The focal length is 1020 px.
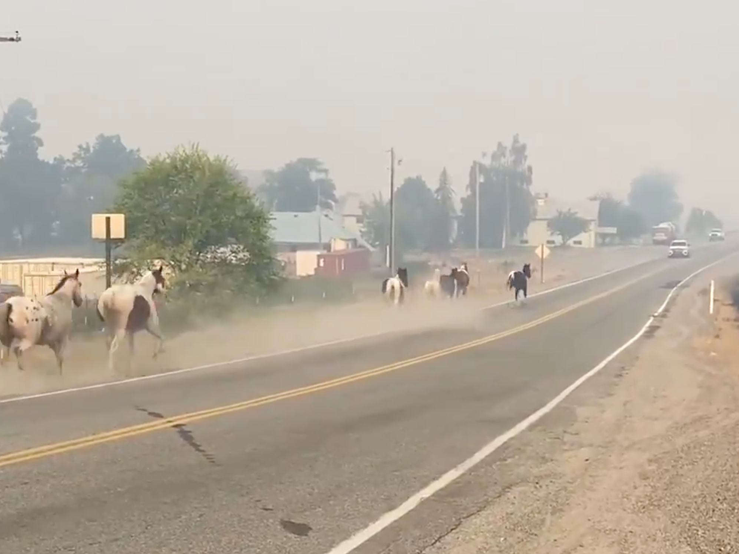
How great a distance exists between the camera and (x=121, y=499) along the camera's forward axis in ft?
29.4

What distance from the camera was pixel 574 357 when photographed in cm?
2532

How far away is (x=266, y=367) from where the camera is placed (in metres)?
21.8

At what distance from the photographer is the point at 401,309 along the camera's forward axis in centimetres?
4134

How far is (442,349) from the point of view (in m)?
26.6

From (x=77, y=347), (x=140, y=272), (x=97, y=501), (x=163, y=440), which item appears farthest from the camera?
(x=140, y=272)

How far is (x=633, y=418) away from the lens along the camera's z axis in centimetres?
1528

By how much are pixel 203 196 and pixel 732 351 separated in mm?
24561

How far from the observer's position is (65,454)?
10938 millimetres

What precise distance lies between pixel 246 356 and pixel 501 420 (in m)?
11.2

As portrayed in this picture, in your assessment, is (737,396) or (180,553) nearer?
(180,553)

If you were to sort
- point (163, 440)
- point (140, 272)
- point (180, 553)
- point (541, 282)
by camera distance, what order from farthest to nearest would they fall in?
point (541, 282) > point (140, 272) > point (163, 440) > point (180, 553)

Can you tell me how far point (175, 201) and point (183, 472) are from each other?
34.9m

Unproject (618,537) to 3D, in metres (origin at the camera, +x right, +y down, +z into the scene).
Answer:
(2.00, 2.09, 8.28)

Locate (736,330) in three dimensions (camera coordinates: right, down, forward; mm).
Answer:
(11850, 1737, 33505)

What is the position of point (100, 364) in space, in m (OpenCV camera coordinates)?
(-5.83, 1.91, 21.92)

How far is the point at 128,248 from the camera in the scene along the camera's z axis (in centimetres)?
4356

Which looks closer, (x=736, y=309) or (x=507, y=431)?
(x=507, y=431)

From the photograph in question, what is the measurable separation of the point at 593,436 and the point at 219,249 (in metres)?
32.1

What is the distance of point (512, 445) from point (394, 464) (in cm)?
215

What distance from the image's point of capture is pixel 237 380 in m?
19.0

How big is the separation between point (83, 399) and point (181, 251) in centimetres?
2706

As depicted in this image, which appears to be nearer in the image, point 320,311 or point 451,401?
point 451,401
